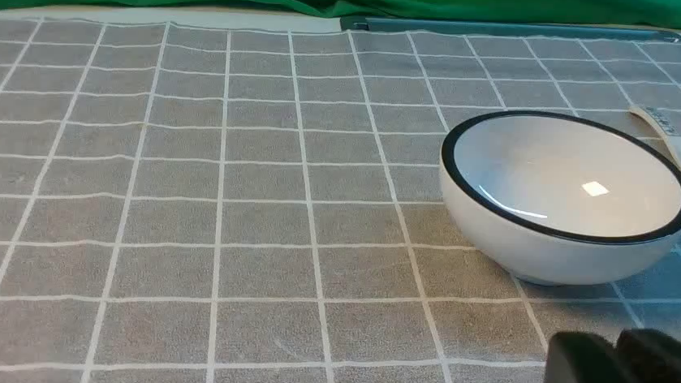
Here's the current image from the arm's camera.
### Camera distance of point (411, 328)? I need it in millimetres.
320

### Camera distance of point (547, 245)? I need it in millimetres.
304

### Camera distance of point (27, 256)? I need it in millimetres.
334

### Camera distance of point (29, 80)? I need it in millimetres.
475

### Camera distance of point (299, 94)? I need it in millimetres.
496

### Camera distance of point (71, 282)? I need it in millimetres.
323

